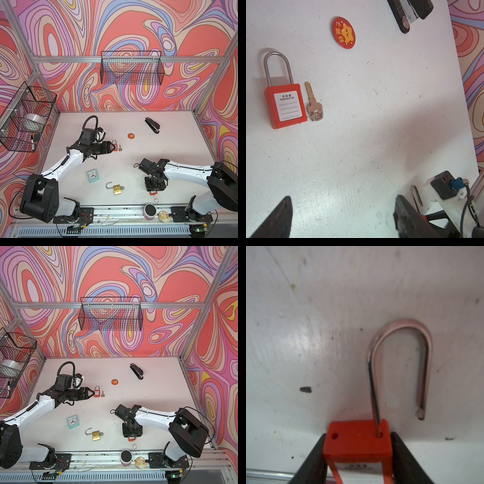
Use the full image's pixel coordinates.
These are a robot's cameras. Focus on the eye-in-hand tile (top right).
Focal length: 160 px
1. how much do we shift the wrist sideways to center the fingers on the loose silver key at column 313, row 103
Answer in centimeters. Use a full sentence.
The left/right displacement of the loose silver key at column 313, row 103 relative to the tool tip is 4.0 cm left.
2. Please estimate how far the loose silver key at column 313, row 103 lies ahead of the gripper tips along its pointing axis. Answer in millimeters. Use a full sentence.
Measured along the approach axis, the fingertips are short of the loose silver key at column 313, row 103 by 149 mm.
